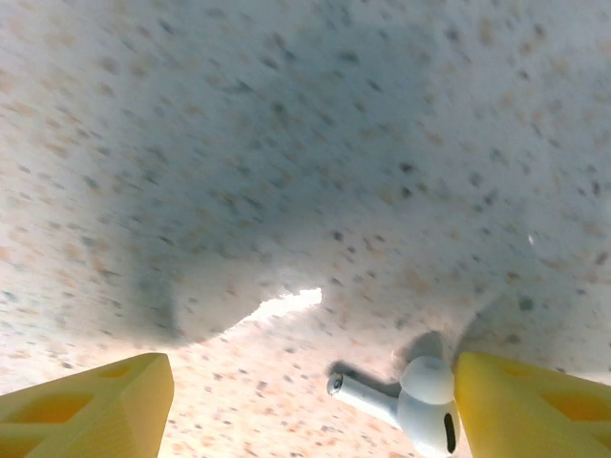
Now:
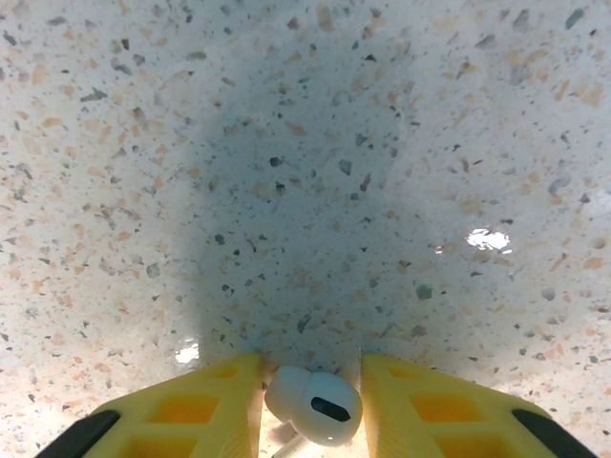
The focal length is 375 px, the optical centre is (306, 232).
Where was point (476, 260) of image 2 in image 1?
[585, 279]
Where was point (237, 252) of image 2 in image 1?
[352, 249]
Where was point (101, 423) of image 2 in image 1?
on the gripper
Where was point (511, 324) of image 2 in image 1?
[605, 343]
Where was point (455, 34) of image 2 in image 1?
out of view
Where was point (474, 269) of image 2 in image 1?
[581, 287]
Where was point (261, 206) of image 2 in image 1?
[383, 208]
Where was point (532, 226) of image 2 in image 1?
out of view
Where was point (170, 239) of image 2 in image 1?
[289, 231]
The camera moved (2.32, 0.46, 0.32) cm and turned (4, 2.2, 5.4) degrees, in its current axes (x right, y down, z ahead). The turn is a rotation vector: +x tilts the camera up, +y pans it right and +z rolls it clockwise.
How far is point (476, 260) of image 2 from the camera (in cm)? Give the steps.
Match in image 1: (585, 279)
Lens distortion: small
Corrected for the turn = (585, 279) rotated by (-4, -2.2, -5.4) degrees = (570, 279)
Shift in x = 570 - 476 = 94 px
Pixels from centre = 570 - 306 = 264 px
Depth = (focal length * move right - pixels from centre * move ahead) / shift = (375 * 2.32 - 264 * 0.32) / 94 = (870 - 84.48) / 94 = 785.52 / 94 = 8.4 cm
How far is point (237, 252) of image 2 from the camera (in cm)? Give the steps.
Match in image 1: (352, 249)
Lens distortion: small
Corrected for the turn = (352, 249) rotated by (-4, -2.2, -5.4) degrees = (340, 271)
Shift in x = 340 - 237 = 103 px
Pixels from centre = 340 - 306 = 34 px
Depth = (focal length * move right - pixels from centre * move ahead) / shift = (375 * 2.32 - 34 * 0.32) / 103 = (870 - 10.88) / 103 = 859.12 / 103 = 8.3 cm
